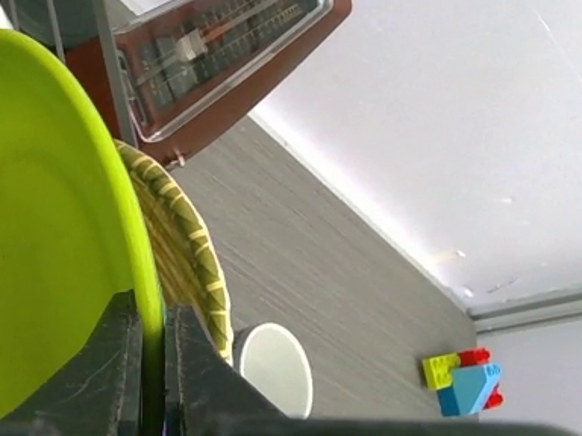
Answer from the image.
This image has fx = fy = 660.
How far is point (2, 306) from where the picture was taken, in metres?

0.197 metres

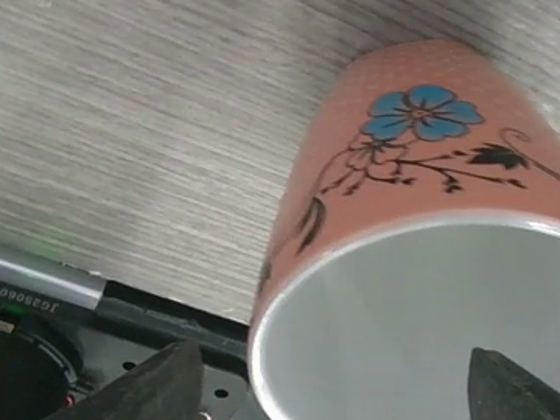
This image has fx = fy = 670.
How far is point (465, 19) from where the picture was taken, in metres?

0.192 metres

